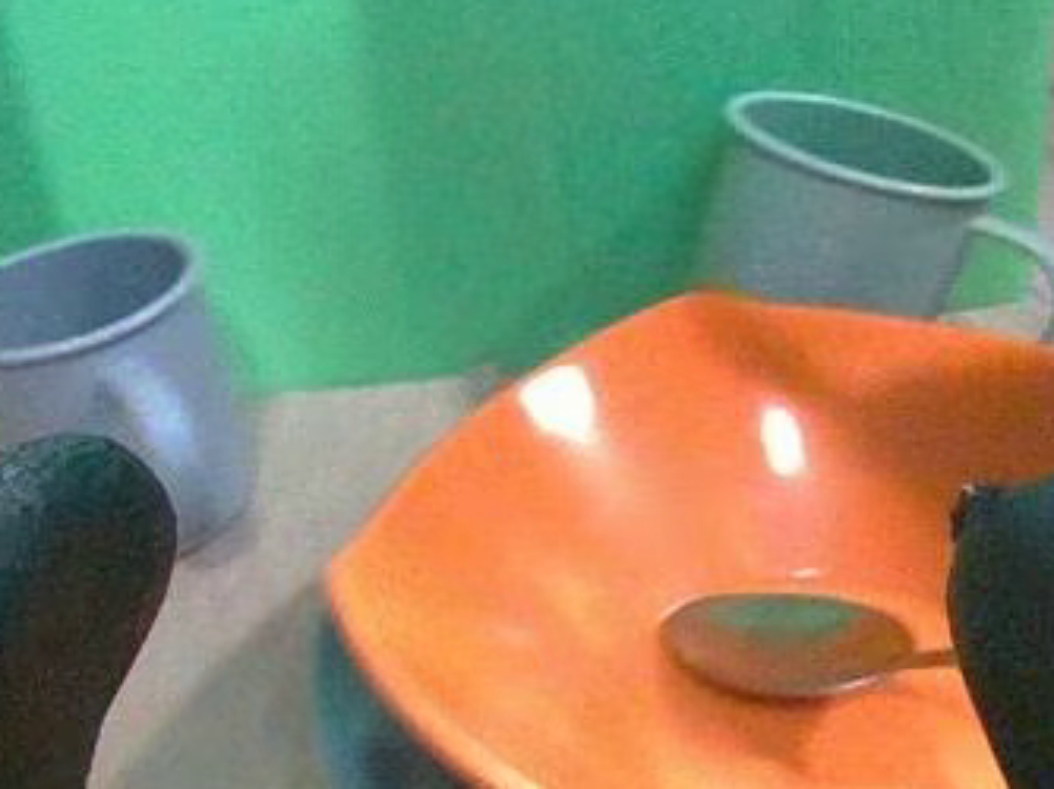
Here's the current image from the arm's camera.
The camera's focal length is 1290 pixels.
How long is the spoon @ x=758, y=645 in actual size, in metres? That's around 0.057 m.
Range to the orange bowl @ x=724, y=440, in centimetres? Close to 33.5 cm.
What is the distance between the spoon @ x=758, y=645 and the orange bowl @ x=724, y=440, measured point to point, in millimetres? It comes to 57 mm.
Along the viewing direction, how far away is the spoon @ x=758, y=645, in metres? Depth: 0.307 m.
